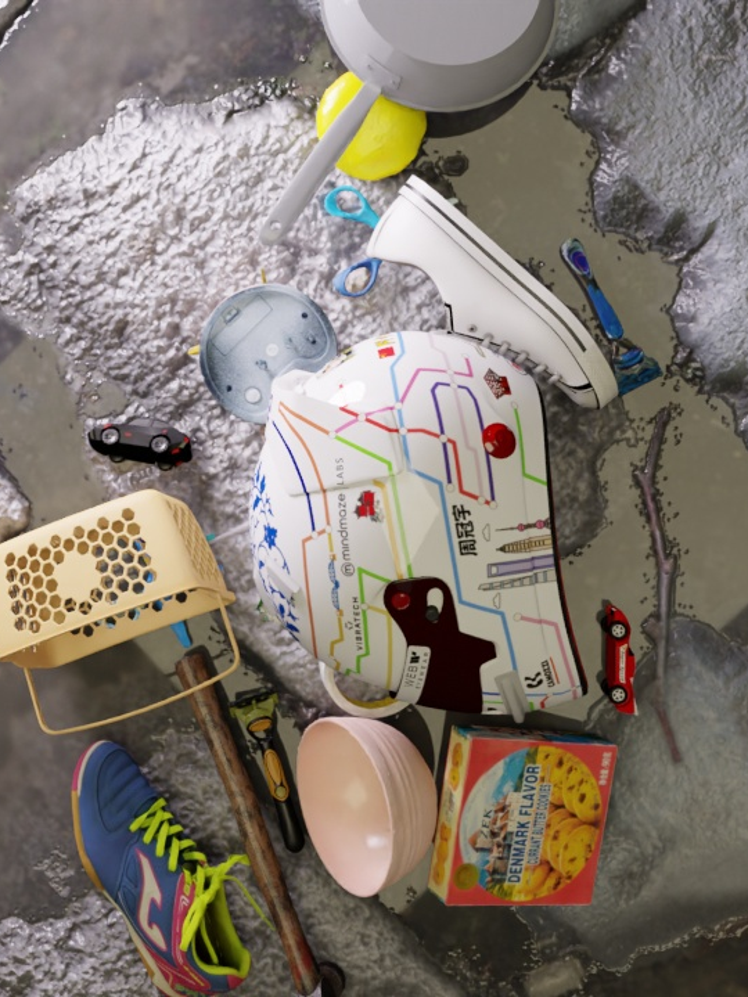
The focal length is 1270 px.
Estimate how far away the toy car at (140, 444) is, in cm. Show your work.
Edges: (87, 432), (193, 451)
Real span ≈ 9.4 cm
Span in pixels = √((193 − 87)² + (451 − 432)²) = 108 px
Depth = focal length × real span ÷ span in pixels = 1270 × 9.4 ÷ 108 = 110.5 cm
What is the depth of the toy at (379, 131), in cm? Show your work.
Edges: (318, 102), (416, 155)
Real span ≈ 9.4 cm
Span in pixels = √((416 − 318)² + (155 − 102)²) = 111 px
Depth = focal length × real span ÷ span in pixels = 1270 × 9.4 ÷ 111 = 107.5 cm
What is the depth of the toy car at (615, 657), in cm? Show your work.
Edges: (615, 605), (619, 712)
Real span ≈ 9.1 cm
Span in pixels = √((619 − 615)² + (712 − 605)²) = 107 px
Depth = focal length × real span ÷ span in pixels = 1270 × 9.1 ÷ 107 = 108.0 cm
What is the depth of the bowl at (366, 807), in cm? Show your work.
Edges: (363, 717), (363, 897)
Real span ≈ 15.2 cm
Span in pixels = 897 − 717 = 180 px
Depth = focal length × real span ÷ span in pixels = 1270 × 15.2 ÷ 180 = 107.2 cm
